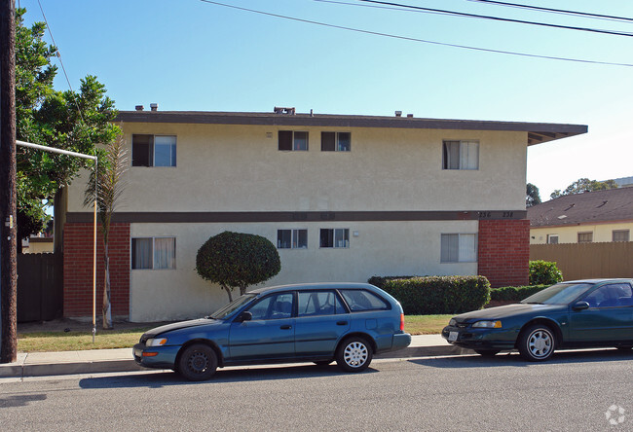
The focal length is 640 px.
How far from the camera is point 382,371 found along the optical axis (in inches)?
417

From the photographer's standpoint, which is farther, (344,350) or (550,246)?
(550,246)

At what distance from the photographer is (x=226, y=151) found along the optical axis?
1869 cm

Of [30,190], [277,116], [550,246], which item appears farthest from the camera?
[550,246]

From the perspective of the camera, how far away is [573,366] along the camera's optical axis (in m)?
10.7

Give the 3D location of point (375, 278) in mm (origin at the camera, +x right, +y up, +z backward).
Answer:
(1737, -1852, -19000)

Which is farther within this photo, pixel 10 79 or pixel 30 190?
pixel 30 190

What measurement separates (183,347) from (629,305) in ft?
26.6

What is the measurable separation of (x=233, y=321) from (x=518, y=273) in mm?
13032

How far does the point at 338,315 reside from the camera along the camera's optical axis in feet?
34.4

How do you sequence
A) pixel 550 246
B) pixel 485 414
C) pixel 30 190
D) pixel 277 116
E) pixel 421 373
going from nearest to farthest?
pixel 485 414 < pixel 421 373 < pixel 30 190 < pixel 277 116 < pixel 550 246

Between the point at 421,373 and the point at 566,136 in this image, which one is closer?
the point at 421,373

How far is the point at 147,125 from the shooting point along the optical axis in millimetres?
18031

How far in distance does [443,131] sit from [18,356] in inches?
536

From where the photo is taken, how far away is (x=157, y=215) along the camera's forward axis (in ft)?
59.6

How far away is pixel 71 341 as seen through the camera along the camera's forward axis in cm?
1348

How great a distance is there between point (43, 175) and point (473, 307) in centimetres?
1208

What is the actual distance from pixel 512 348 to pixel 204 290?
379 inches

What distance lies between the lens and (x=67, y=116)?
15.2m

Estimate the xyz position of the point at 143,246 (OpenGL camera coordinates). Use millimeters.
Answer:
(-4865, -863, -18141)

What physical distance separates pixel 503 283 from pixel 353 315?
11.2m

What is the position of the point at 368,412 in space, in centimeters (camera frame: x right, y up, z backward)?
(61, -228, -750)

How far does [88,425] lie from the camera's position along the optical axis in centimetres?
699
